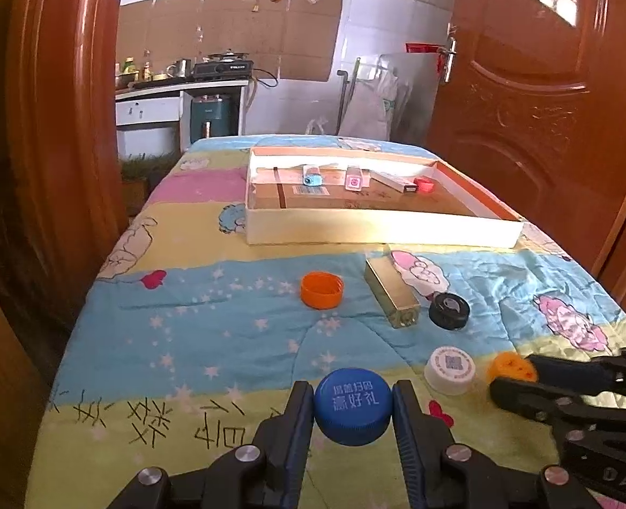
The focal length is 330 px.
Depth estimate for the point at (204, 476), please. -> About 2.5 inches
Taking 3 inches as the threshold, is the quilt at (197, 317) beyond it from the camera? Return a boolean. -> True
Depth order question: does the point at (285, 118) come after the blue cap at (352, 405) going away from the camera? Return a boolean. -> True
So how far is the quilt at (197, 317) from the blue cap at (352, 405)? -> About 5.3 inches
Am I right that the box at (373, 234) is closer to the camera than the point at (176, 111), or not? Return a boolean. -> True
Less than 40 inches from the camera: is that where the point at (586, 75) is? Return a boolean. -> True
